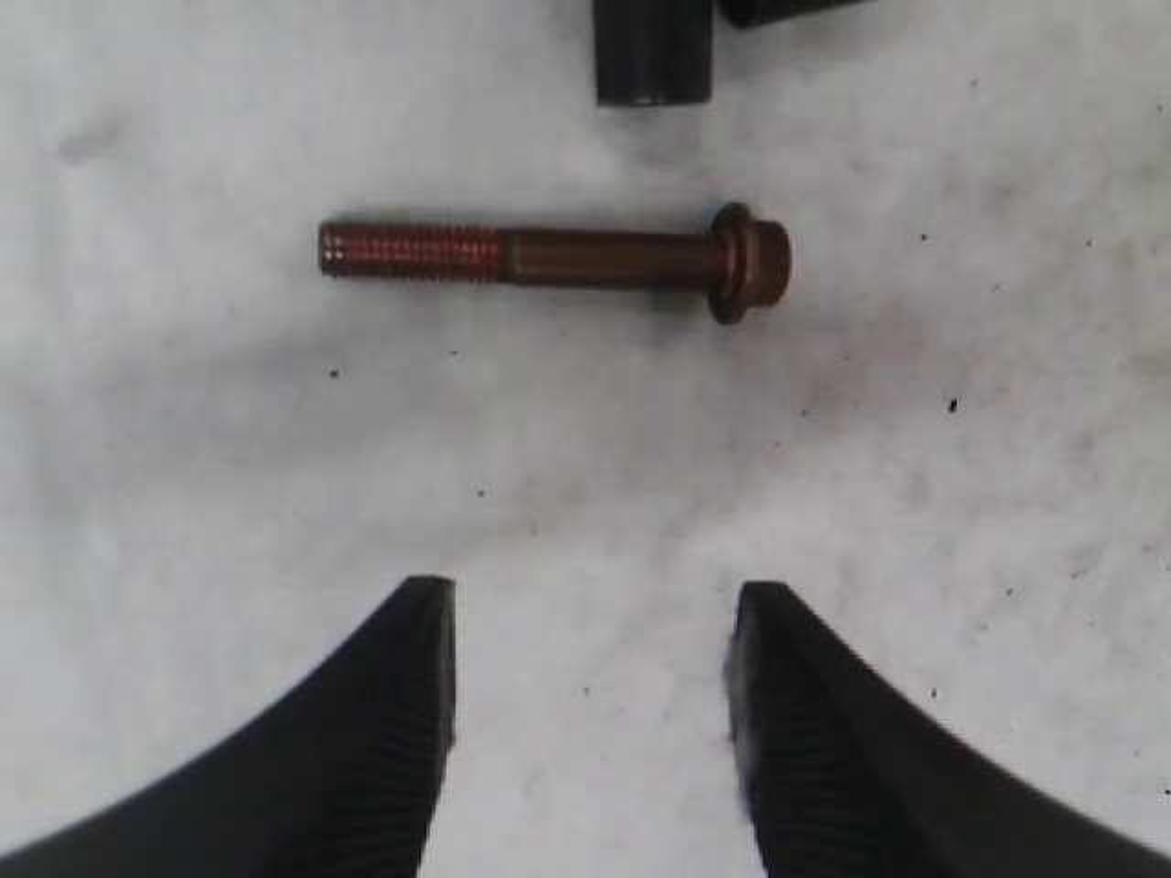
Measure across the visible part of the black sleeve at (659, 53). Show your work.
Physical size: about 1.7 cm
Opposite edges: (595, 53), (710, 53)
Size in the image = 710 - 595 = 115 px
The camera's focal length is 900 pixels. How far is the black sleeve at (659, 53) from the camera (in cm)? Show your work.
Depth = focal length * physical size / size in the image = 900 * 1.7 / 115 = 13.3 cm
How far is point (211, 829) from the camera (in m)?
0.063
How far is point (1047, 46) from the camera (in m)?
0.160
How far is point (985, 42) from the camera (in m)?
0.157
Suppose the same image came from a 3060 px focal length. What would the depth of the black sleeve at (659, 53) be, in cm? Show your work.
Depth = focal length * physical size / size in the image = 3060 * 1.7 / 115 = 45.2 cm
